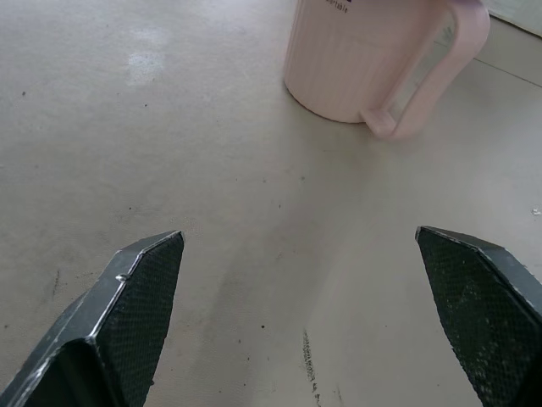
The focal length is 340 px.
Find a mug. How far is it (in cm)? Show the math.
Pixel: (354, 50)
Edges: (284, 69), (461, 69)
Span in the image = 461 - 284 = 177 px
Physical span ~ 9.4 cm
Distance = focal length * physical span / span in the image = 340 * 9.4 / 177 = 18.1 cm
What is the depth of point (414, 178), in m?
0.185
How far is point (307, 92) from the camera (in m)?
0.195
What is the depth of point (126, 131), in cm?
17.2
